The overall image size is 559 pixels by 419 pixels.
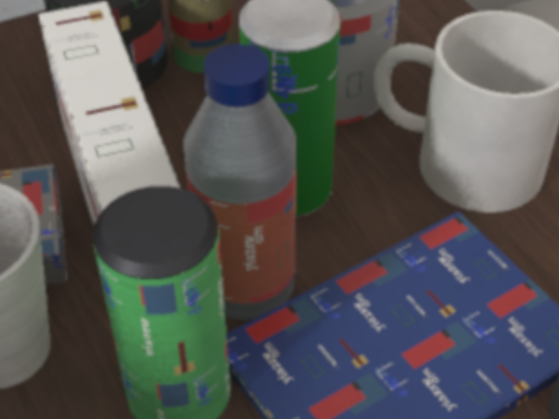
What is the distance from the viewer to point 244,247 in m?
0.510

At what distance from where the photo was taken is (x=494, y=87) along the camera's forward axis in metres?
0.636

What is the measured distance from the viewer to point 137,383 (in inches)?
18.65

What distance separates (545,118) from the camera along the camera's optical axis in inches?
22.16

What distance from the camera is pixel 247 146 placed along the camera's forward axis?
469 millimetres

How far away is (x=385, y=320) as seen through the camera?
1.768ft

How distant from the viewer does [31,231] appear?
493 mm

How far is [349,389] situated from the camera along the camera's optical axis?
50.9cm

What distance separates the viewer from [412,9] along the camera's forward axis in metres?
0.753

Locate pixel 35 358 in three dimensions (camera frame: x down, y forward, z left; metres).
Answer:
(0.078, 0.523, 0.127)

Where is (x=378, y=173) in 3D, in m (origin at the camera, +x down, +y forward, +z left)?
(-0.023, 0.634, -0.063)

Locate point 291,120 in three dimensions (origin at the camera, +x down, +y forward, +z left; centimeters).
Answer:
(-4.8, 54.5, -0.7)
